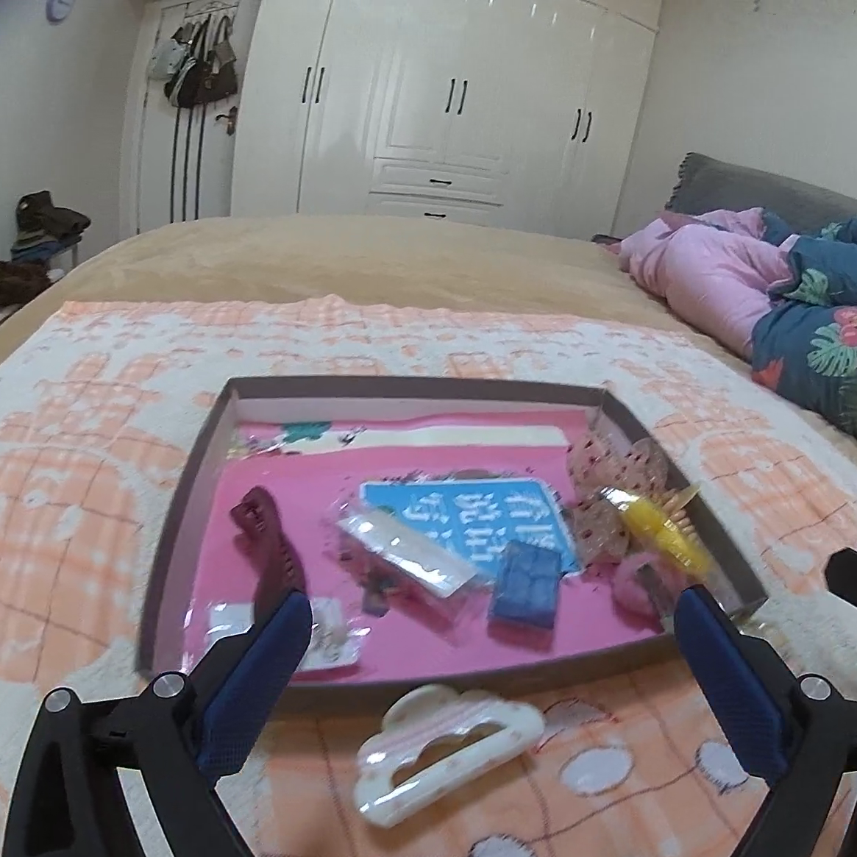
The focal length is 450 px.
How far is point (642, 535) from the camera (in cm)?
23.8
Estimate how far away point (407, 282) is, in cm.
68.1
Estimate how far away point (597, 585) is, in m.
0.25
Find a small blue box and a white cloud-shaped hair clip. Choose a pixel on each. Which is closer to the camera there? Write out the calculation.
Small blue box: pixel (524, 593), depth ≈ 20.5 cm
White cloud-shaped hair clip: pixel (443, 751), depth ≈ 14.4 cm
Depths: 14.4 < 20.5
Answer: white cloud-shaped hair clip
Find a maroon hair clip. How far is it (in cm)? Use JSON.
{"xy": [267, 549], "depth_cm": 19.1}
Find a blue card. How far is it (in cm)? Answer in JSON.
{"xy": [473, 527], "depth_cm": 26.4}
